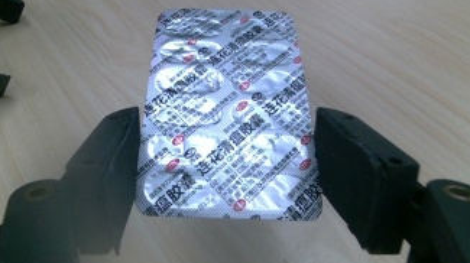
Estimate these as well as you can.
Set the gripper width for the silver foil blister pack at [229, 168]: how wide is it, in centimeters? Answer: 4.9 centimeters
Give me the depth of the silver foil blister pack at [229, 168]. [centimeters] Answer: 8.6 centimeters
